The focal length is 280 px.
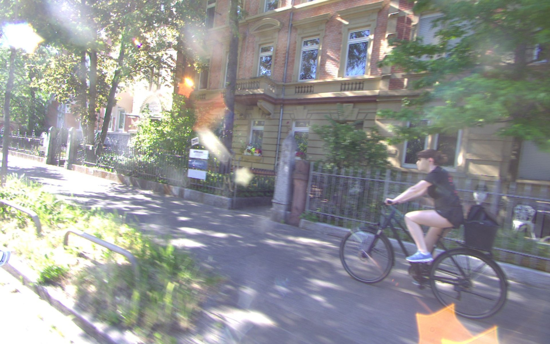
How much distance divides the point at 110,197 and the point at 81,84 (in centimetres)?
824

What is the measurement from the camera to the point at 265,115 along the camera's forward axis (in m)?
14.2

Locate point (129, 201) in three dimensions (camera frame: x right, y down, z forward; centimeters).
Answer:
(-393, 55, 760)

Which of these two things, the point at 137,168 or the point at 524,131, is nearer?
the point at 524,131

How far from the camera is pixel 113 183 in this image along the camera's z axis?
10.6 metres

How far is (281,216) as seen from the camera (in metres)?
6.47

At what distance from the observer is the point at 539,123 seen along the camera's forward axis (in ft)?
17.2

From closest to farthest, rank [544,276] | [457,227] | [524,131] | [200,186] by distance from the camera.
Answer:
1. [457,227]
2. [544,276]
3. [524,131]
4. [200,186]

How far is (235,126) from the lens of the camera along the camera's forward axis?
1281 cm

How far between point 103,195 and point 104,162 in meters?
4.99

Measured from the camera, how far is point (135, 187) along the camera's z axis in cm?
1021

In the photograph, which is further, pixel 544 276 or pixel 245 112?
pixel 245 112

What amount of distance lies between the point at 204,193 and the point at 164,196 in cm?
155

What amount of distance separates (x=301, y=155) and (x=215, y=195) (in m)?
5.85

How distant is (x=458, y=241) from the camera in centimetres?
320

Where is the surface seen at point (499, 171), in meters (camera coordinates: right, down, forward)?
(7.09, -0.25, 8.97)

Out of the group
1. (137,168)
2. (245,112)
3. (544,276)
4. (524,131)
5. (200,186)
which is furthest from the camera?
(245,112)

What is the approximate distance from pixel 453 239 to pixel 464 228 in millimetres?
201

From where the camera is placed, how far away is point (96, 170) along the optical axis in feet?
39.2

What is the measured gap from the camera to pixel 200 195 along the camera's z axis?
26.9 ft

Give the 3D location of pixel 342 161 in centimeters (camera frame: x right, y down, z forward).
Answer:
(140, -36, 595)

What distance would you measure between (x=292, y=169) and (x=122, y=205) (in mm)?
4205

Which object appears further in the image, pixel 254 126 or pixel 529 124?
pixel 254 126
